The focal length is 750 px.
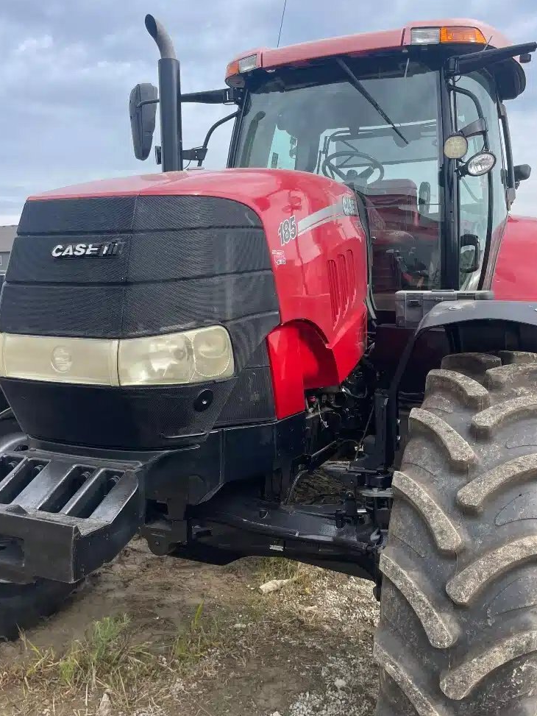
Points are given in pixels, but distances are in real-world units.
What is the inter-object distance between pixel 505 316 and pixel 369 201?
1224 millimetres

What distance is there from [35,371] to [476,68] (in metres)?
2.28

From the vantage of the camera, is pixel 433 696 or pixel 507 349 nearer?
pixel 433 696

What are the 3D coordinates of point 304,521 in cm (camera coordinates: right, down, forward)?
(12, 56, 258)

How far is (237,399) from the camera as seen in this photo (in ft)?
7.59

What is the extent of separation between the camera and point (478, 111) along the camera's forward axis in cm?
351

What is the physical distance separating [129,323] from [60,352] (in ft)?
0.82

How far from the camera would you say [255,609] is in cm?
327

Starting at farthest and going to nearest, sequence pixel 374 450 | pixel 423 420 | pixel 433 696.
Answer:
pixel 374 450 → pixel 423 420 → pixel 433 696

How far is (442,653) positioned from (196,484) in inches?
35.8

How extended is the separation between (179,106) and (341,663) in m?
2.35

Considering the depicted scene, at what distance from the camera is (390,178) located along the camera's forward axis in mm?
3397

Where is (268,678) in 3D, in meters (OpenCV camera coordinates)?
(0.00, 1.17, 2.74)

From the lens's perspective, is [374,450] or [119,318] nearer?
[119,318]

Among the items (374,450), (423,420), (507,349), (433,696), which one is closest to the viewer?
(433,696)

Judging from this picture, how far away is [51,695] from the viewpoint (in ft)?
8.63

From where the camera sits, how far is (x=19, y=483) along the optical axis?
2306 mm

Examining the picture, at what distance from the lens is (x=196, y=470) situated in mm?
2295

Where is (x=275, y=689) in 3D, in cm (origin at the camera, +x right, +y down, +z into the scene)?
(2, 118, 267)

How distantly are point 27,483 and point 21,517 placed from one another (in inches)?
10.4

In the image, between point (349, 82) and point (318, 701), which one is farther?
point (349, 82)

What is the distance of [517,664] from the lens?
5.62 ft

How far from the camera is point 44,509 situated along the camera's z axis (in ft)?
7.11
